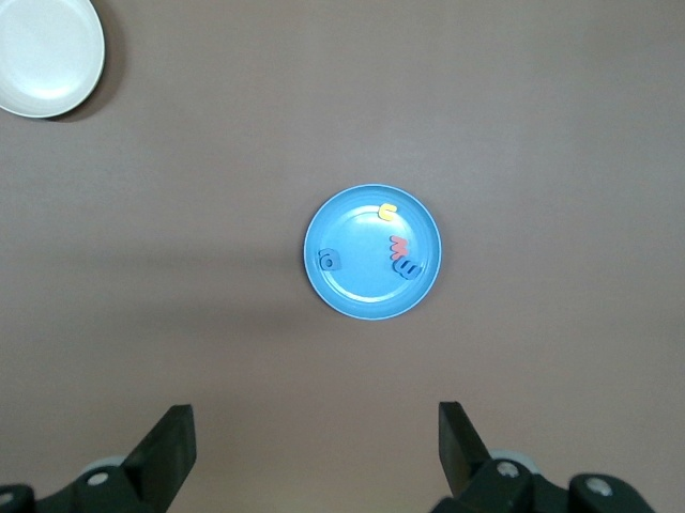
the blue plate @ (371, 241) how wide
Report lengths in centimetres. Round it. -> roughly 20 cm
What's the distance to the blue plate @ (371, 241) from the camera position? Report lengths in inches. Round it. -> Approximately 24 in.
